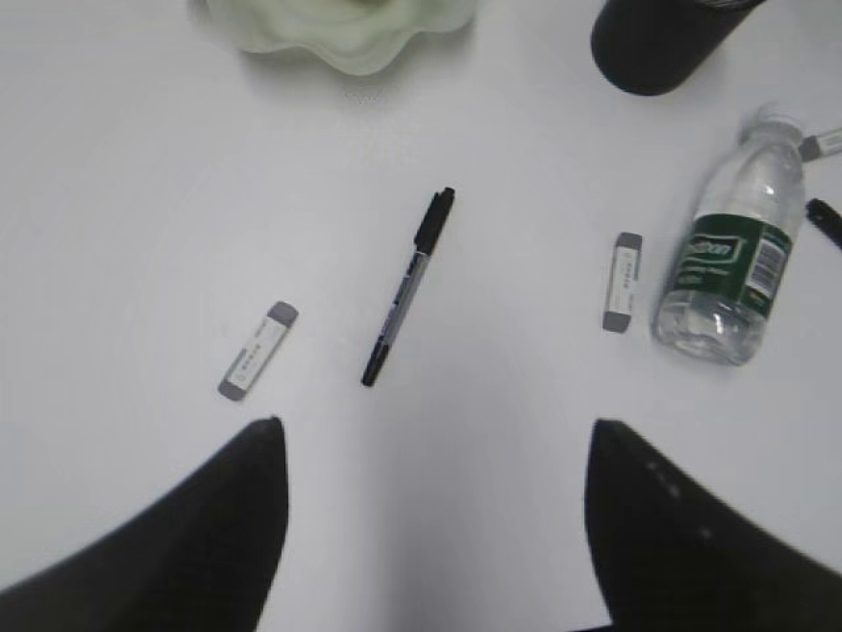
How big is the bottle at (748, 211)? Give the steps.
Actual size ≈ 16.3 cm
Edge pixels: (698, 357), (782, 115)
Size in pixels = √((782 − 698)² + (357 − 115)²) = 256 px
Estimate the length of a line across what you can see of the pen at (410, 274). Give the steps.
Actual size ≈ 13.8 cm
Edge pixels: (365, 385), (447, 187)
Size in pixels = √((447 − 365)² + (385 − 187)²) = 214 px
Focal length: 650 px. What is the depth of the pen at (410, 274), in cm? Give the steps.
Distance = focal length × actual size ÷ size in pixels = 650 × 13.8 ÷ 214 = 41.9 cm
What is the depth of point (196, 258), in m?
0.41
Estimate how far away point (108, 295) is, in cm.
40.0
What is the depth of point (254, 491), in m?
0.10
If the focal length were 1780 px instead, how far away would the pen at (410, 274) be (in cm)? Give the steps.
Distance = focal length × actual size ÷ size in pixels = 1780 × 13.8 ÷ 214 = 114.8 cm
